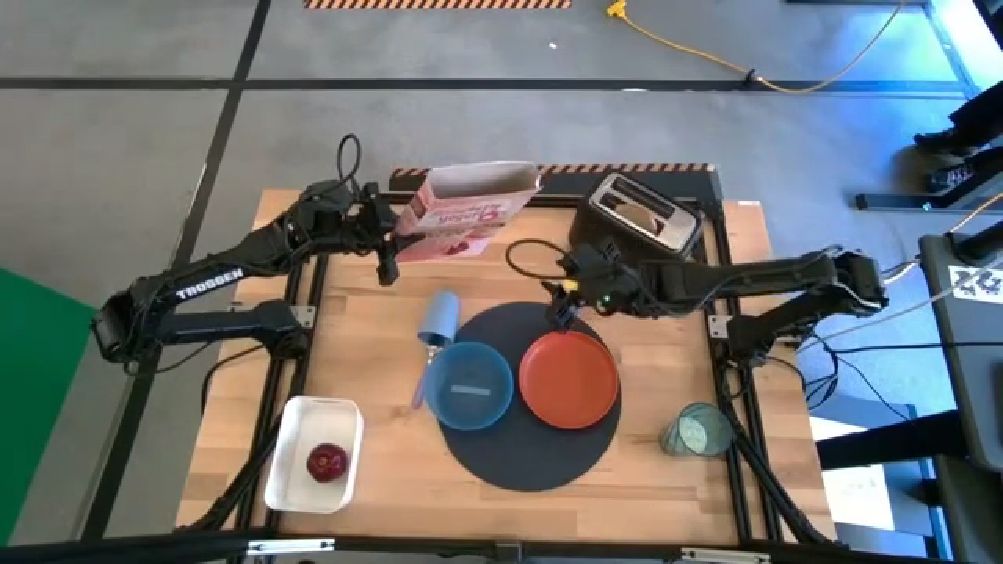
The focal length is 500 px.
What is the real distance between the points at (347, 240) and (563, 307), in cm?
37.2
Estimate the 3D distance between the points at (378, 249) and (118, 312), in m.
0.383
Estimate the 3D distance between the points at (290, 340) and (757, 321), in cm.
86.0
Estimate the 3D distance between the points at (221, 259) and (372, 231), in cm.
22.1
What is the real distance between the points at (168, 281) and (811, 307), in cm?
94.8
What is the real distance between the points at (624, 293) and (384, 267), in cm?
39.3
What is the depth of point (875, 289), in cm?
67.3
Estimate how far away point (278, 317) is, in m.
0.915
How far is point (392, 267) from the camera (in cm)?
83.7
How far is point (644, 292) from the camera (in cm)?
72.0
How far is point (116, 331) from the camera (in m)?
0.700
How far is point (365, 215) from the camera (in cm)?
81.2
